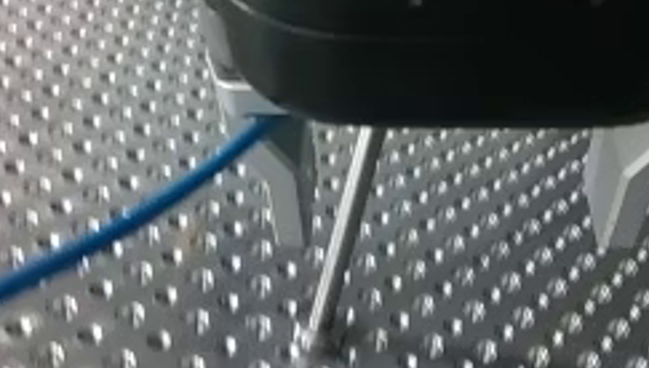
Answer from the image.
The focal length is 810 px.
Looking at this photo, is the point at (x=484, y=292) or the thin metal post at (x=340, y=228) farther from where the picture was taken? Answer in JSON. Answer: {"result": "point at (x=484, y=292)"}
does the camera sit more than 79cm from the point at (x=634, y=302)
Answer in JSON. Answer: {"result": false}
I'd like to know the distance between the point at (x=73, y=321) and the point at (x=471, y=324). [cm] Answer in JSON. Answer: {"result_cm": 13.4}
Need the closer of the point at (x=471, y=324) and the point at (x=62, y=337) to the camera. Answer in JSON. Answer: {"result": "point at (x=62, y=337)"}
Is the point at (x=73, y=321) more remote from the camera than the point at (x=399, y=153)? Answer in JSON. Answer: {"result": false}
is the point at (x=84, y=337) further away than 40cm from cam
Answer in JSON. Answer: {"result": false}
